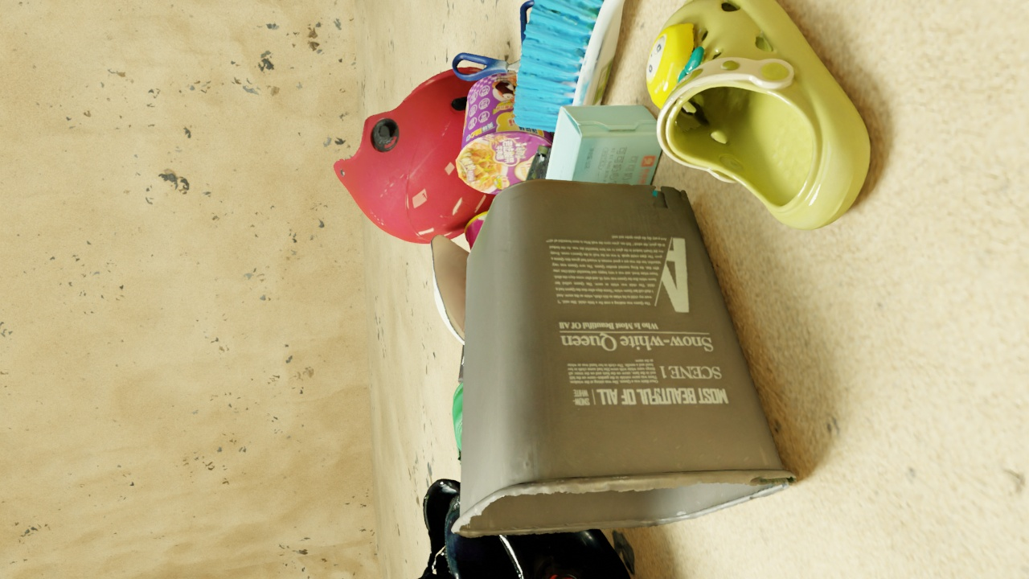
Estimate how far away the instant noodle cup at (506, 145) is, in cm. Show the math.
Endpoints: (496, 73), (496, 194)
Real size ~ 13.3 cm
Apparent size = 194 - 73 = 121 px
Focal length ~ 740 px
Distance from the camera = focal length * real size / apparent size = 740 * 13.3 / 121 = 81.3 cm
